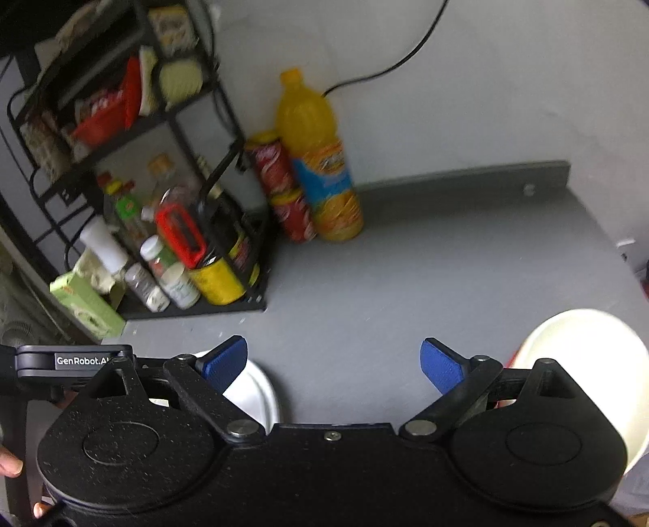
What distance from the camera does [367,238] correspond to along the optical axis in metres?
0.483

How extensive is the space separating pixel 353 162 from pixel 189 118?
11.51 inches

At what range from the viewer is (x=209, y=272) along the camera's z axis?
0.383m

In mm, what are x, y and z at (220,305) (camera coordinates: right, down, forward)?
(-174, 57, 432)

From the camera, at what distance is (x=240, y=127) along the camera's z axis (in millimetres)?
425

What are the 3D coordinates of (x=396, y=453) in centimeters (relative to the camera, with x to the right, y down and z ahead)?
(1.2, 3.6, 4.9)

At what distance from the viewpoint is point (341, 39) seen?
33.3cm

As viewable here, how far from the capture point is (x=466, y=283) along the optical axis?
370mm

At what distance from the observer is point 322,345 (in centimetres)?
36.6

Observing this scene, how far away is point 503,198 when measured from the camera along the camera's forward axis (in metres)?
0.463

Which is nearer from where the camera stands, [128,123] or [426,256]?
[128,123]

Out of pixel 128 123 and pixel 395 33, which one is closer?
pixel 128 123

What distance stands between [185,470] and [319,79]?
1.525 feet

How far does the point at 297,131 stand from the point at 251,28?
187 mm

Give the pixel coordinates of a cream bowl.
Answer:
(588, 353)

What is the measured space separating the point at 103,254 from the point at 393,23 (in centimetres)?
58.7

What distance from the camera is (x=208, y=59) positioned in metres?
0.330

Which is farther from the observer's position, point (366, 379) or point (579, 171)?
point (579, 171)
